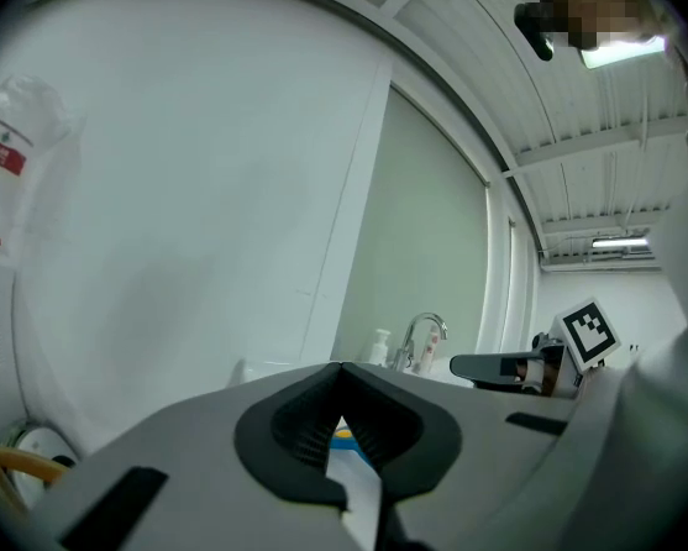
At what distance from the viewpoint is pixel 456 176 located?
48.36 inches

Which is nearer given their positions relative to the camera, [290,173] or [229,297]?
[229,297]

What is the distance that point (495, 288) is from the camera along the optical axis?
52.81 inches

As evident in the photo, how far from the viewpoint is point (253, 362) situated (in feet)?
1.35

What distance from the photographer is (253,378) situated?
38.2cm

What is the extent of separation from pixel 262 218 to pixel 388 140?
859 millimetres

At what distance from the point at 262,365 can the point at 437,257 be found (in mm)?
1016

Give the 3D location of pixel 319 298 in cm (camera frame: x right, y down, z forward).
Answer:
(-7.0, 6.5, 52.0)

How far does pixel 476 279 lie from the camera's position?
50.66 inches

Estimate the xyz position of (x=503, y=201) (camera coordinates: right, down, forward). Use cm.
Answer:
(156.0, -71.6, 144.1)

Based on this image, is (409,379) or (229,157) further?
(229,157)

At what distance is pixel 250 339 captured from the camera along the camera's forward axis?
0.43 meters

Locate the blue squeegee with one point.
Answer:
[345, 436]

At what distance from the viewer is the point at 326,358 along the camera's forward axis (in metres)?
0.53

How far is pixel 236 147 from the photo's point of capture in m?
0.40

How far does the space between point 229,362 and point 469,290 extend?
147.4 centimetres

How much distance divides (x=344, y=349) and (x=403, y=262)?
0.48m

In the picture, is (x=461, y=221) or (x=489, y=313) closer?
(x=461, y=221)
